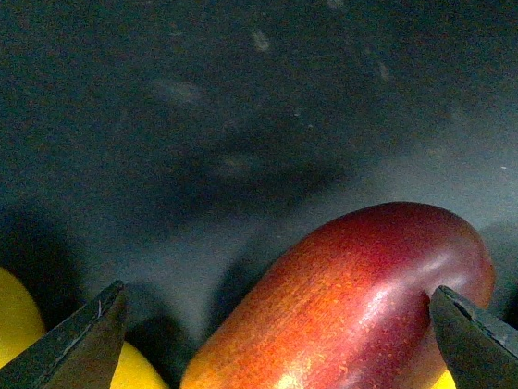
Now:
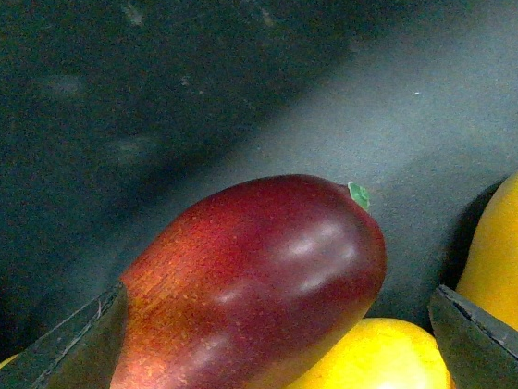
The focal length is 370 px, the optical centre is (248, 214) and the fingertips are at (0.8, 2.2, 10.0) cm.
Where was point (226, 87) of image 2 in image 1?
[334, 125]
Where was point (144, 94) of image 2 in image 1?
[258, 116]
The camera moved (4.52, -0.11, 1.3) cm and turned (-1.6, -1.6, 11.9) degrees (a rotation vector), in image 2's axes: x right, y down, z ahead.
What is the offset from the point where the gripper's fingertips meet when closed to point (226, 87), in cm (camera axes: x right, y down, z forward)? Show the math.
In image 1: (334, 125)
Lens distortion: small
Corrected for the turn = (334, 125) rotated by (1.6, 1.6, -11.9) degrees = (324, 96)
Parallax in x = 324 - 226 = 98 px
Pixels from centre = 324 - 248 = 76 px
Depth = (focal length * move right - pixels from centre * move ahead) / parallax = (370 * 4.52 - 76 * 1.3) / 98 = (1672.4 - 98.8) / 98 = 1573.6 / 98 = 16.1 cm
Right of the camera = (x - centre x) * depth / focal length = (226 - 248) * 16.1 / 370 = -1.0 cm
Down from the camera = (y - centre y) * depth / focal length = (87 - 214) * 16.1 / 370 = -5.5 cm
From the fingertips = (right, down, depth) - fingertips = (-1.0, -5.5, 16.1) - (0.8, 2.2, 10.0) = (-1.8, -7.7, 6.1) cm
Between the fingers? no
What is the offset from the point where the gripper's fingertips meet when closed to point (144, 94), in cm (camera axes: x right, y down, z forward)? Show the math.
In image 1: (258, 116)
Lens distortion: small
Corrected for the turn = (258, 116) rotated by (1.6, 1.6, -11.9) degrees = (247, 104)
Parallax in x = 247 - 144 = 103 px
Pixels from centre = 247 - 248 = -1 px
Depth = (focal length * move right - pixels from centre * move ahead) / parallax = (370 * 4.52 - (-1) * 1.3) / 103 = (1672.4 - (-1.3)) / 103 = 1673.7 / 103 = 16.2 cm
Right of the camera = (x - centre x) * depth / focal length = (144 - 248) * 16.2 / 370 = -4.6 cm
Down from the camera = (y - centre y) * depth / focal length = (94 - 214) * 16.2 / 370 = -5.3 cm
From the fingertips = (right, down, depth) - fingertips = (-4.6, -5.3, 16.2) - (0.8, 2.2, 10.0) = (-5.4, -7.5, 6.2) cm
Between the fingers? no
